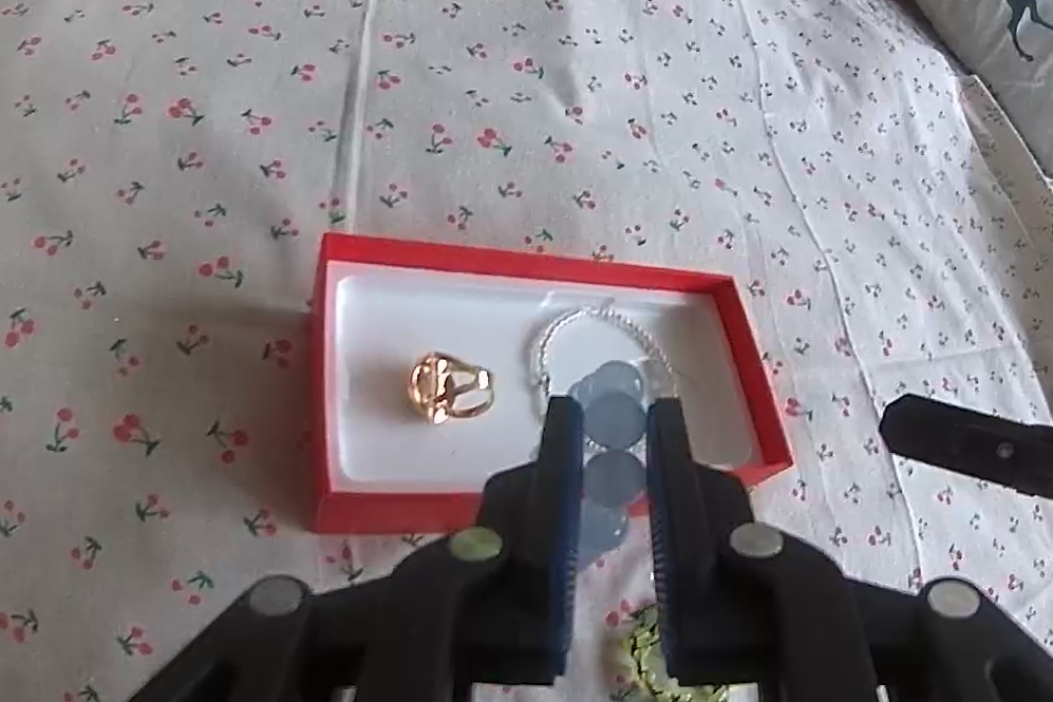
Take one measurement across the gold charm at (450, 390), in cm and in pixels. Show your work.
Real size ~ 2.3 cm
Edges: (438, 424), (461, 360)
Apparent size = sqrt((461 - 438)**2 + (424 - 360)**2) = 68 px
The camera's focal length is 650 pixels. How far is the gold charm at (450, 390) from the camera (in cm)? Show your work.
Depth = focal length * real size / apparent size = 650 * 2.3 / 68 = 22.0 cm
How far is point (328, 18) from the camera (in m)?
0.324
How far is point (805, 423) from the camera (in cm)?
33.1
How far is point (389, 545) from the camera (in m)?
0.209
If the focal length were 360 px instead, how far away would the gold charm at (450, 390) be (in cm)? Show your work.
Depth = focal length * real size / apparent size = 360 * 2.3 / 68 = 12.2 cm
